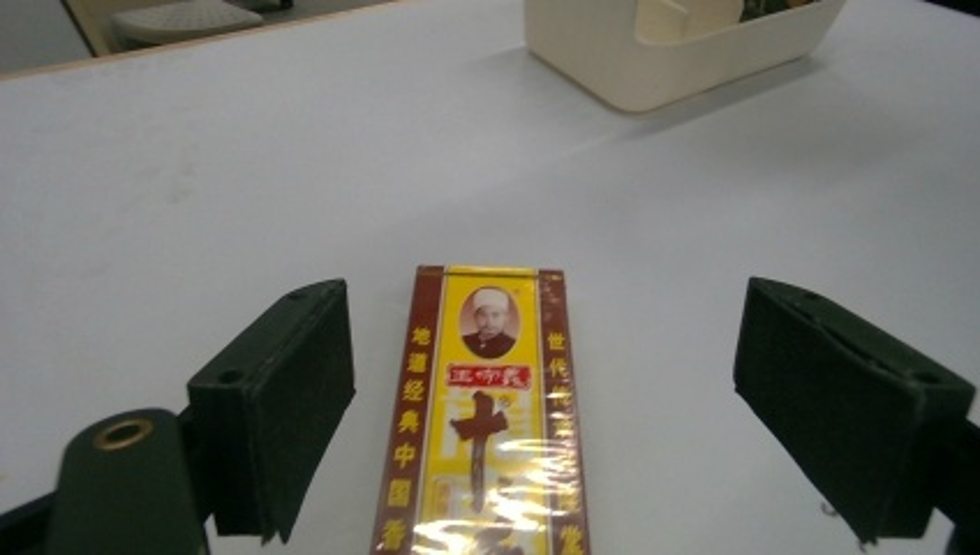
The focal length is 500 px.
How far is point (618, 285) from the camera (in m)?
0.227
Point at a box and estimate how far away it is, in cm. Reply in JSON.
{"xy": [486, 440], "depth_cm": 15.2}
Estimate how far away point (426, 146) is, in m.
0.295
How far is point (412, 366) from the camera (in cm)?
16.8
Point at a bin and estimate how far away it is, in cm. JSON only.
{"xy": [680, 54], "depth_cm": 29.2}
